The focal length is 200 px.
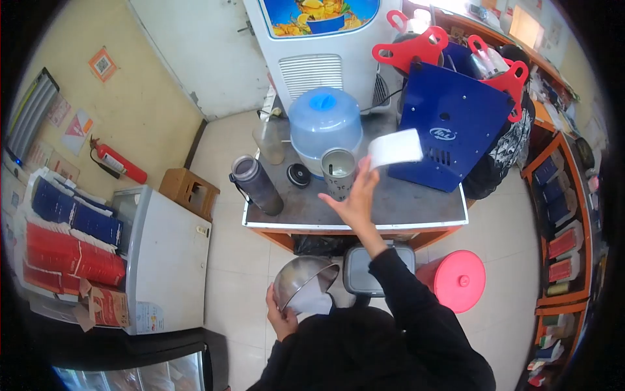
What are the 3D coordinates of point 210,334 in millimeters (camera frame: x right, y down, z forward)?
(-783, 1130, 1182)

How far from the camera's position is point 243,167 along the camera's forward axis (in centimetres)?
47.9

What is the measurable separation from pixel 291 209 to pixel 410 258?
2.096 ft

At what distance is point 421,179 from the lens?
596 mm

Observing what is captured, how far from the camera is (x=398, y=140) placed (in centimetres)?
38.2

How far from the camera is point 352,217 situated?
43.5 cm

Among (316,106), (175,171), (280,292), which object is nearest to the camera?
(280,292)

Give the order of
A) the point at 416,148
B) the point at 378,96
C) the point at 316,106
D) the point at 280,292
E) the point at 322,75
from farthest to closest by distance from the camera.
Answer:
the point at 378,96, the point at 322,75, the point at 316,106, the point at 280,292, the point at 416,148

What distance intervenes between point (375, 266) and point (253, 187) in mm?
349

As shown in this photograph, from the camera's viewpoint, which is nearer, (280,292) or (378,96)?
(280,292)

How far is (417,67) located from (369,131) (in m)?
0.478

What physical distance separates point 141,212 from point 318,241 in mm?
1081

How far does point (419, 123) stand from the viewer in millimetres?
401

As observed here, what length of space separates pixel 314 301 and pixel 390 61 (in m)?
0.598

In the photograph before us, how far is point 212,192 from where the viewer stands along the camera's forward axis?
5.442 ft

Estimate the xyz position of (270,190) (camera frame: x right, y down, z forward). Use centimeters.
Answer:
(-10.6, -1.1, 56.1)

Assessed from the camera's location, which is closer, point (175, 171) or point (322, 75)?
point (322, 75)

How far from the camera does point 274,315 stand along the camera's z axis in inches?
15.66

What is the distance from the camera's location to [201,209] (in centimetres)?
151.3

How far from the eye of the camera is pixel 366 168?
1.367 ft

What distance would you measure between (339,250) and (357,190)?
2.764 ft

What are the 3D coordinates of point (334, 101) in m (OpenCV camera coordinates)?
(0.070, -0.248, 0.500)

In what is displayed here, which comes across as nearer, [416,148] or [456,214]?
[416,148]
